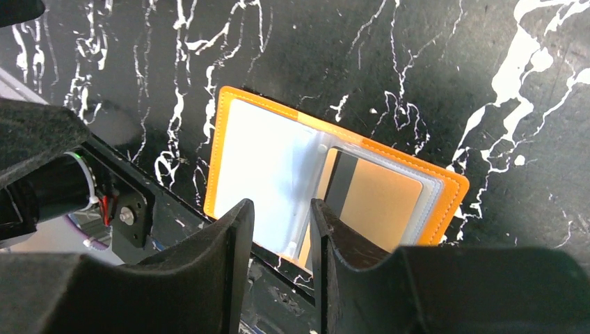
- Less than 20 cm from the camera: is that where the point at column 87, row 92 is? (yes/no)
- No.
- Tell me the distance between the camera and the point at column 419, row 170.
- 15.4 cm.
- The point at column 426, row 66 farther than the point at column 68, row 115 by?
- 6.0 cm.
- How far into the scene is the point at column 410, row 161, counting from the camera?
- 15.7 cm.
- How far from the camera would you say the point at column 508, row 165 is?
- 14.0 cm.
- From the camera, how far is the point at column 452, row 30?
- 13.8 cm.
